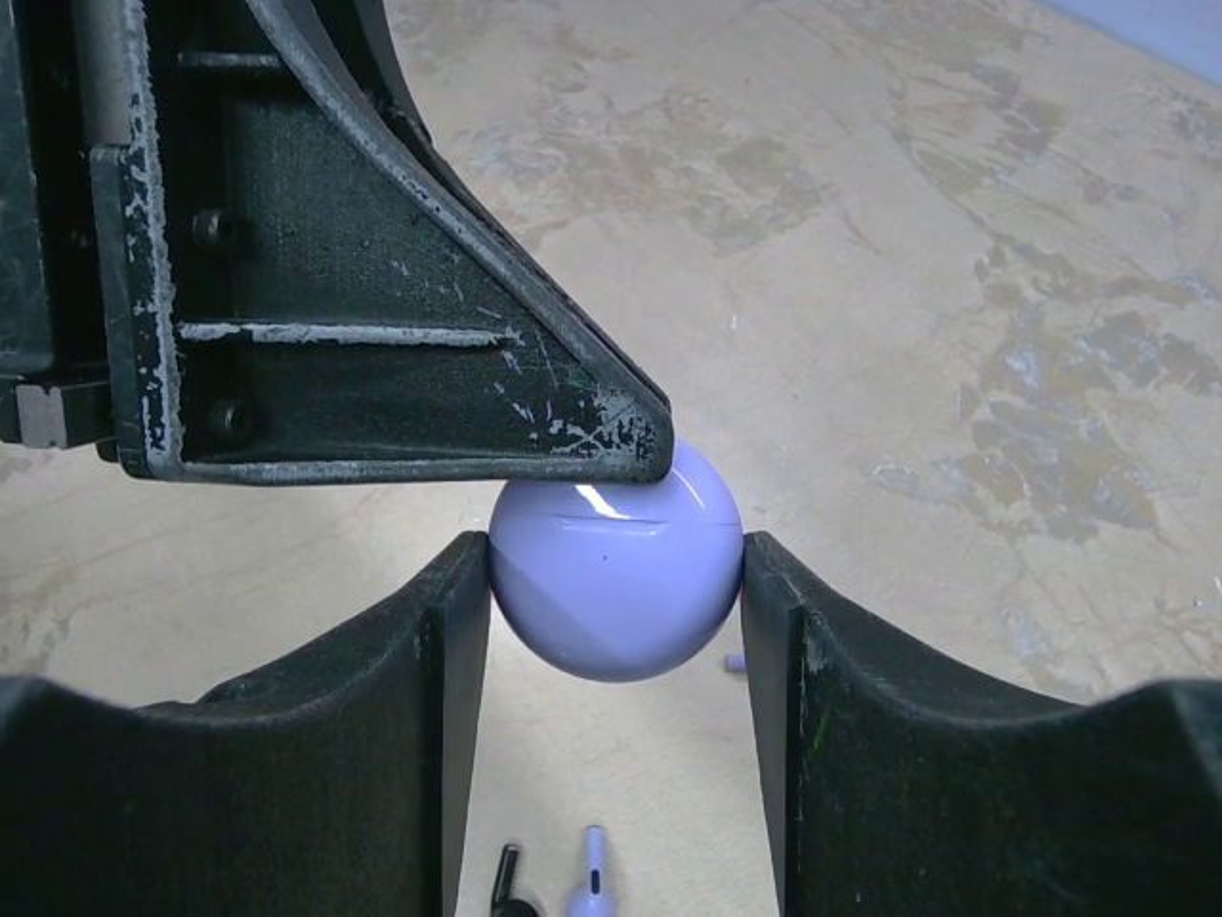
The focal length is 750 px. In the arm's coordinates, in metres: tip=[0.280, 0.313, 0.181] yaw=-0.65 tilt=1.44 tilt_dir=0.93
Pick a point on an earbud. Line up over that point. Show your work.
Earbud: at (592, 889)
Where the gripper would land: (617, 548)
Error right in the picture ≈ -0.027 m
Error up in the picture ≈ -0.056 m
Picture right, in the arm's axes = (cos(yaw), sin(yaw)) = (cos(-0.65), sin(-0.65)) = (0.796, -0.605)
Picture up, in the arm's axes = (-sin(yaw), cos(yaw)) = (0.605, 0.796)
Move = error right · picture right + error up · picture up = -0.027 · (0.796, -0.605) + (-0.056) · (0.605, 0.796) = (-0.055, -0.028) m
Target = tip + move = (0.280, 0.313) + (-0.055, -0.028) = (0.225, 0.285) m
Distance to move = √((-0.055)² + (-0.028)²) = 0.062 m
Lined up to begin with (within 0.02 m)? 0.062 ≥ 0.02, so no
